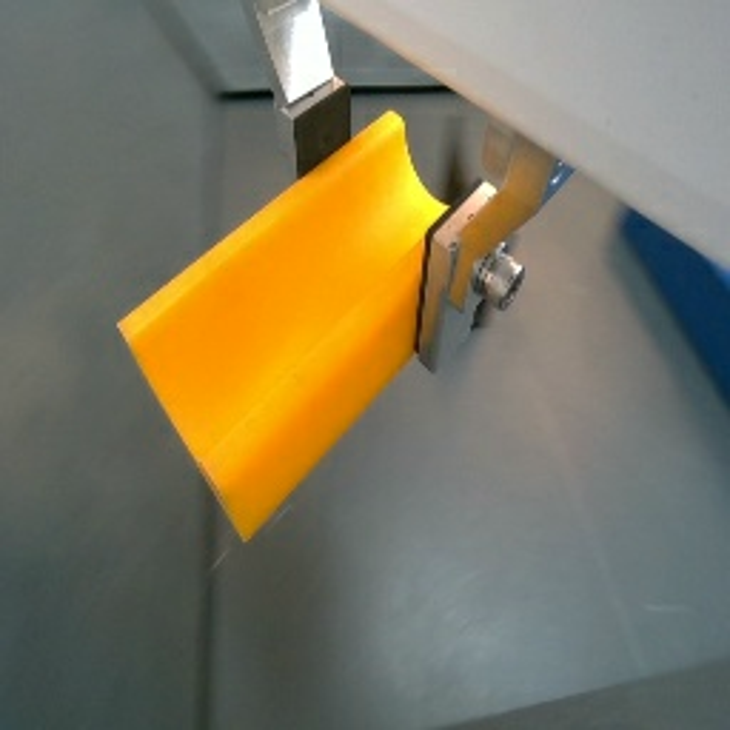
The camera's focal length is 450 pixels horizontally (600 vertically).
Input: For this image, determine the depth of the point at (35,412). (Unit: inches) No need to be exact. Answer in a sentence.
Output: From where the picture was taken, the point at (35,412) is about 9 in away.
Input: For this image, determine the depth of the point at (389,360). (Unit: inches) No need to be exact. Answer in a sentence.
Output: From where the picture was taken, the point at (389,360) is about 6 in away.
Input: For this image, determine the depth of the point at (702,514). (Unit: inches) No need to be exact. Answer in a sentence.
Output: From where the picture was taken, the point at (702,514) is about 12 in away.
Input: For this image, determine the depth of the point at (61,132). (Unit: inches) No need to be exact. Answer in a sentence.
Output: From where the picture was taken, the point at (61,132) is about 12 in away.
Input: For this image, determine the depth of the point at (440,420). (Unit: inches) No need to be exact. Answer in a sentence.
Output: From where the picture was taken, the point at (440,420) is about 13 in away.
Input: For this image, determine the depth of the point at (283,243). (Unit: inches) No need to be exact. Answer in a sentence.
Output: From where the picture was taken, the point at (283,243) is about 5 in away.
